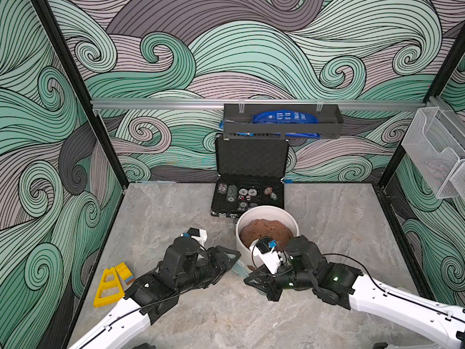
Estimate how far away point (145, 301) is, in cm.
50.8
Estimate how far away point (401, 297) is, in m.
0.490
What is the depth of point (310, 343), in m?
0.806
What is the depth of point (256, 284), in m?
0.707
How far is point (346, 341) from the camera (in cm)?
81.4
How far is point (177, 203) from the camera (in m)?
1.164
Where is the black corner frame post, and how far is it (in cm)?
(117, 171), 119.5 cm
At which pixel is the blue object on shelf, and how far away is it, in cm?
(259, 117), 94.9 cm
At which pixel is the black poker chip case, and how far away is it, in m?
(251, 170), 1.179 m
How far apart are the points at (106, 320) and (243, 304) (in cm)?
48.5
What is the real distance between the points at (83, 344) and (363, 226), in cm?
99.4
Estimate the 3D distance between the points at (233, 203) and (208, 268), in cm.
53.0
